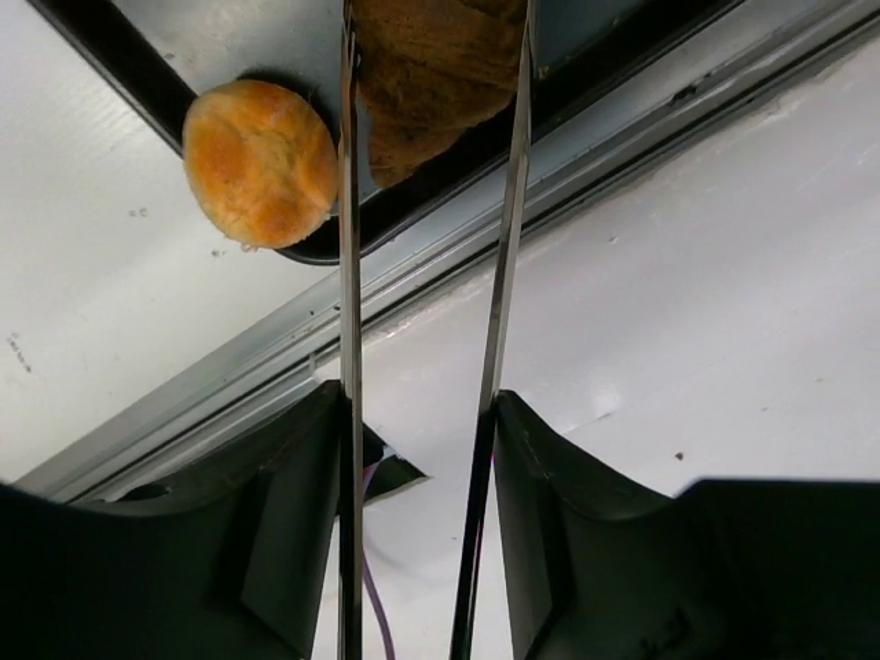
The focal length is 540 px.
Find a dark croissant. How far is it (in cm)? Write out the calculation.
Pixel: (437, 58)
Edges: (360, 94), (513, 94)
Apparent size = 513 - 360 = 153 px
True size ≈ 5.6 cm
Depth = focal length × true size / apparent size = 540 × 5.6 / 153 = 19.8 cm
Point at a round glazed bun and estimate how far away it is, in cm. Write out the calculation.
Pixel: (257, 147)
Edges: (196, 195), (326, 129)
Apparent size = √((326 - 196)² + (195 - 129)²) = 146 px
True size ≈ 6.0 cm
Depth = focal length × true size / apparent size = 540 × 6.0 / 146 = 22.2 cm
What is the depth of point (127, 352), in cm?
31.2
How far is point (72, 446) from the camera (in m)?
0.35
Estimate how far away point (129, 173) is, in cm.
25.3
